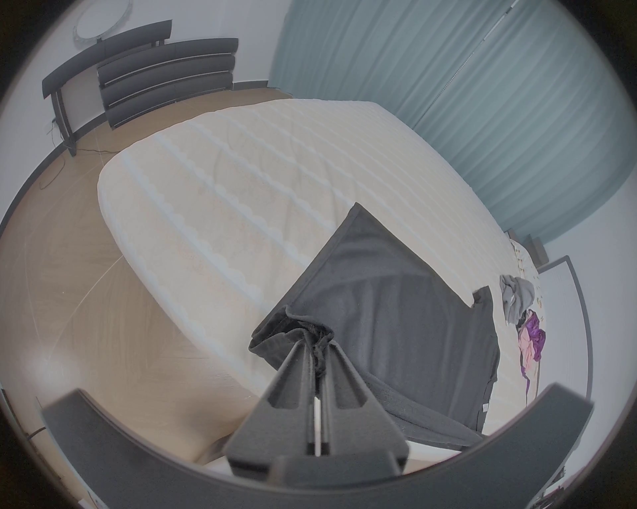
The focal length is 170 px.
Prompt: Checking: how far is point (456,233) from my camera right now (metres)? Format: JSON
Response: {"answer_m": 0.456}

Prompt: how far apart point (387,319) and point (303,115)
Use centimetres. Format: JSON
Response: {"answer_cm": 57.2}

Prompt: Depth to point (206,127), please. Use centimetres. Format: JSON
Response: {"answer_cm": 27.2}

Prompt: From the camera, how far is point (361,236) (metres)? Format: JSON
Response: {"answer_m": 0.281}

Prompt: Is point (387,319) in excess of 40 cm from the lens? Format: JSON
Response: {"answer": false}

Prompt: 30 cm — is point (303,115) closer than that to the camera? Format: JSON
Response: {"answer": false}

